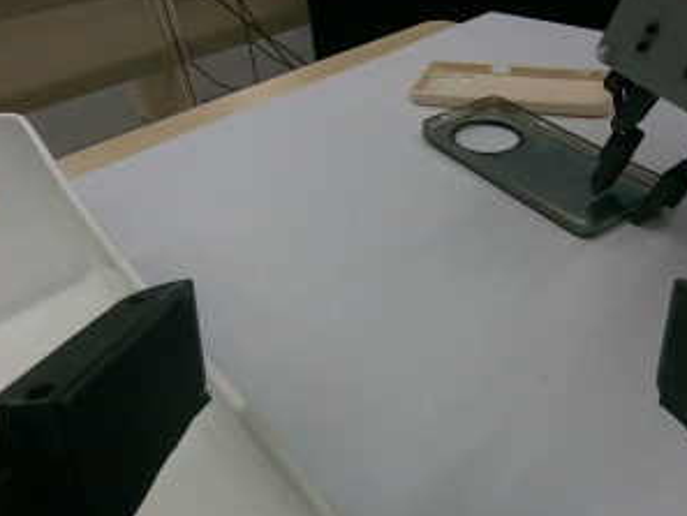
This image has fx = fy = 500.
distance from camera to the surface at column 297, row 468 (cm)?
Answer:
9.4 cm
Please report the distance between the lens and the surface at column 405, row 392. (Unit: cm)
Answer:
21.4 cm
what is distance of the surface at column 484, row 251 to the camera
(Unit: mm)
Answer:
281 mm
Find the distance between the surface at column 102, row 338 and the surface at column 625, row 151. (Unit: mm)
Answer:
291 mm
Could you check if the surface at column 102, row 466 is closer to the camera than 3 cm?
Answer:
no
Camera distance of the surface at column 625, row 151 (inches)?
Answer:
10.8 in
